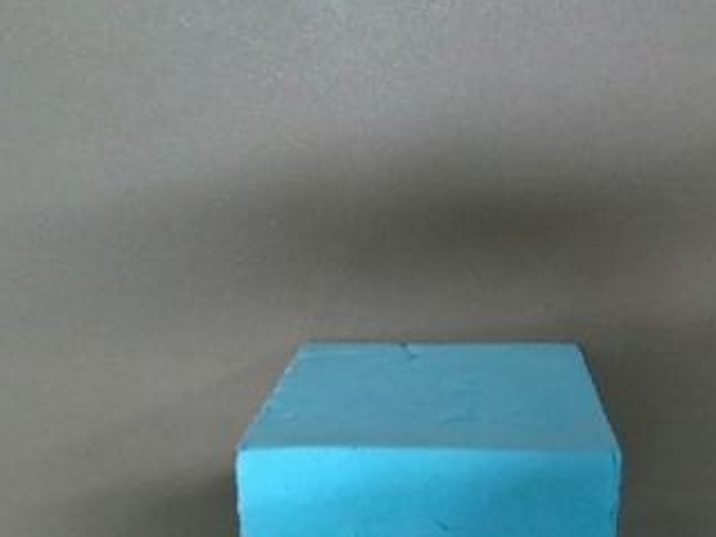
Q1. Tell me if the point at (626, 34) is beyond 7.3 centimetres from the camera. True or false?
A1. true

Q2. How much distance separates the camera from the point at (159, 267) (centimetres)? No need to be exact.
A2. Depth: 19 centimetres.

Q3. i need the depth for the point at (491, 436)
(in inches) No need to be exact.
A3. It's 6 inches away.

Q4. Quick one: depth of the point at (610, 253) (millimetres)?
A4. The point at (610, 253) sits about 183 millimetres away.

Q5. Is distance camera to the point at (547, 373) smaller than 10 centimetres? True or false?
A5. false

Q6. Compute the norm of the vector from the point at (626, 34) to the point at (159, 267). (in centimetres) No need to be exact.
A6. Somewhere around 11 centimetres.

